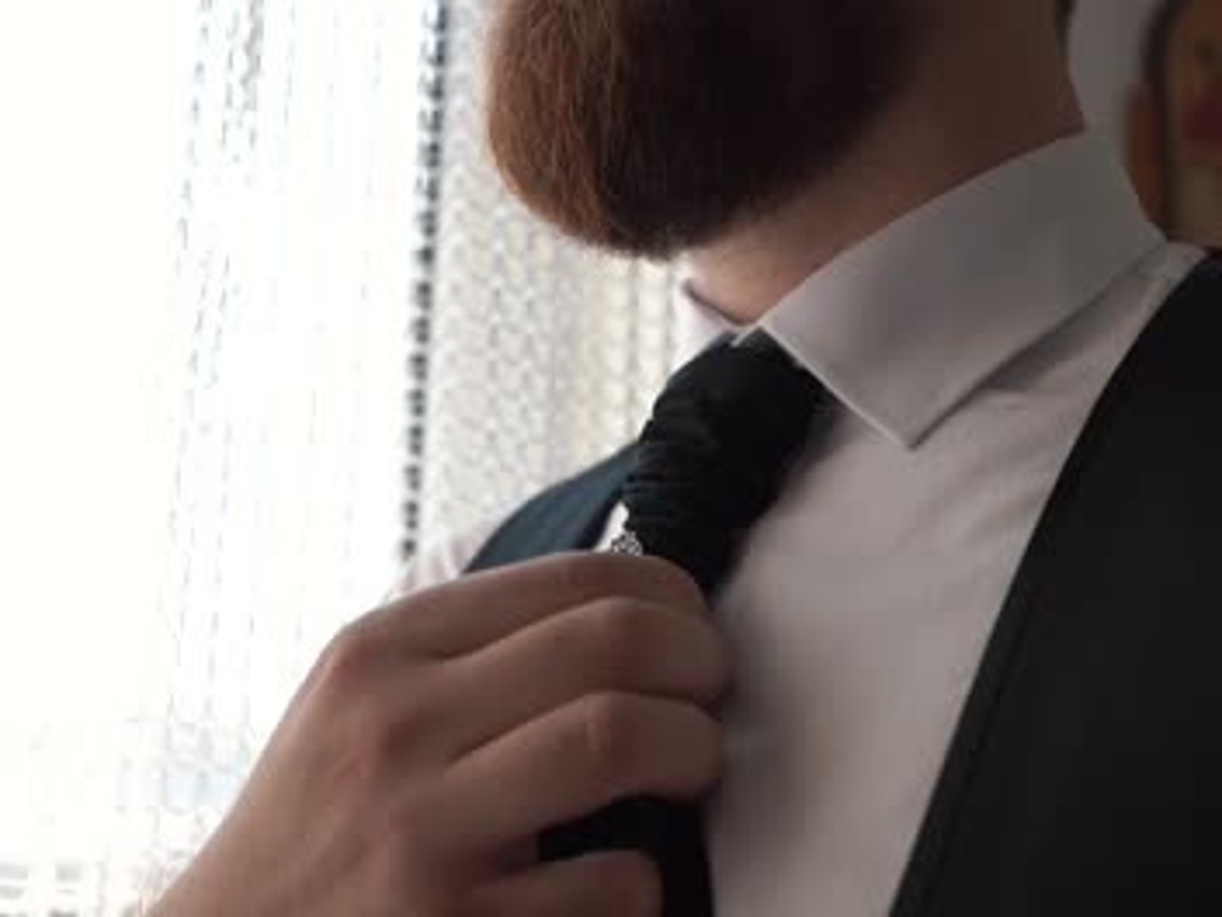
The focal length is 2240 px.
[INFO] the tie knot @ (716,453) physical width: 3.5 centimetres
